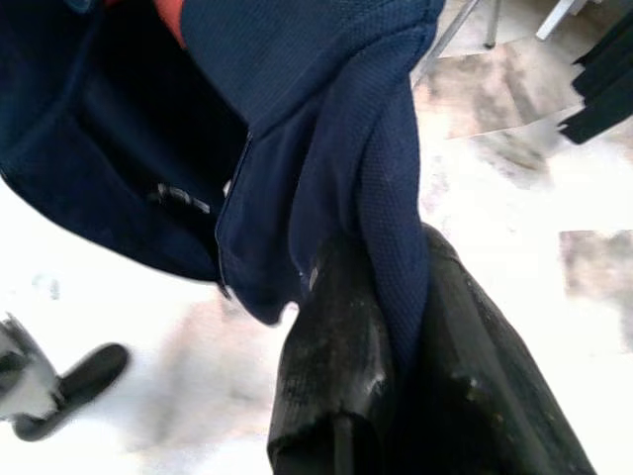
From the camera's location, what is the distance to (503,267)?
88.4 cm

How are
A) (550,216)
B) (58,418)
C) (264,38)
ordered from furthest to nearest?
(550,216) → (58,418) → (264,38)

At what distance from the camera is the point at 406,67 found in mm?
69

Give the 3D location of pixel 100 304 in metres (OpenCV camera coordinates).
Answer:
(-0.407, 0.136, 0.736)

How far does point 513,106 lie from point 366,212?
123.3cm

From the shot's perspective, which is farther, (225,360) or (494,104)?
(494,104)

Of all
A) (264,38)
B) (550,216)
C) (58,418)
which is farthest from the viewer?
(550,216)

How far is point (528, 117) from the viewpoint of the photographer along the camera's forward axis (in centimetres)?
110.3

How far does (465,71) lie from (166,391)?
1120mm

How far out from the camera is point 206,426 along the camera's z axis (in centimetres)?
67.6

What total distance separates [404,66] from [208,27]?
0.211 ft

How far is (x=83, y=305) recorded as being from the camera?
2.399 ft

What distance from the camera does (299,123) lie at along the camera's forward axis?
9.8 centimetres

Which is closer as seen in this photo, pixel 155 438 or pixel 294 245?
pixel 294 245

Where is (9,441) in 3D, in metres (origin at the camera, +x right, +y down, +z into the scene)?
(-0.482, 0.328, 0.617)

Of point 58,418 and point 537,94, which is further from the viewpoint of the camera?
point 537,94

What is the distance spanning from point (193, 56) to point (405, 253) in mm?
95

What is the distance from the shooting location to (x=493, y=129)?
1060mm

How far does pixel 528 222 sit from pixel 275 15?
99.8 centimetres

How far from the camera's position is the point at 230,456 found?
662 mm

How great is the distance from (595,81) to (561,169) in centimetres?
21.9

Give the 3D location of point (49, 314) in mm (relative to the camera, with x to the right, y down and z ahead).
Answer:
(-488, 150, 716)

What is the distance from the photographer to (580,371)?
81.2 centimetres
